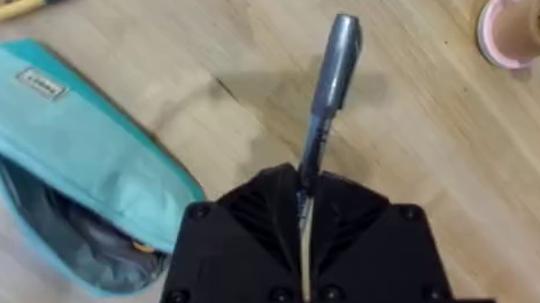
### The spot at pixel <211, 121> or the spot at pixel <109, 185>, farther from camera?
spot at pixel <211, 121>

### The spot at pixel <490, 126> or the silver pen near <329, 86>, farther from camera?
spot at pixel <490, 126>

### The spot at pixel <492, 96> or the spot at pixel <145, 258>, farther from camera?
spot at pixel <492, 96>

